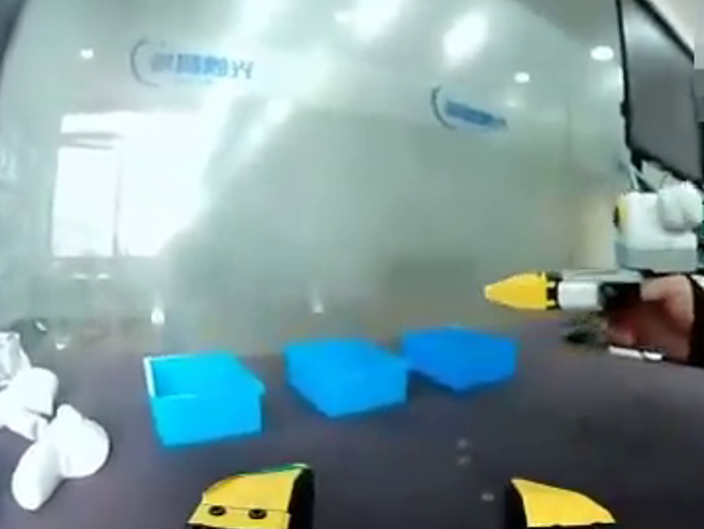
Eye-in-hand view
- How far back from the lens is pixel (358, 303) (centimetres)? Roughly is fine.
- I'd estimate 84 cm.
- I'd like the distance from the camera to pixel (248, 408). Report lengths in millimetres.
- That's 396 mm.
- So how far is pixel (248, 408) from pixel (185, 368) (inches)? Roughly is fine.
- My estimate is 6 in.
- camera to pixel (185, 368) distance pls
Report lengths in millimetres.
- Maybe 498 mm.
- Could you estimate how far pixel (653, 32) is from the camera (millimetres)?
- 725 mm or so.
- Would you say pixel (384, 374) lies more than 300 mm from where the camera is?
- yes
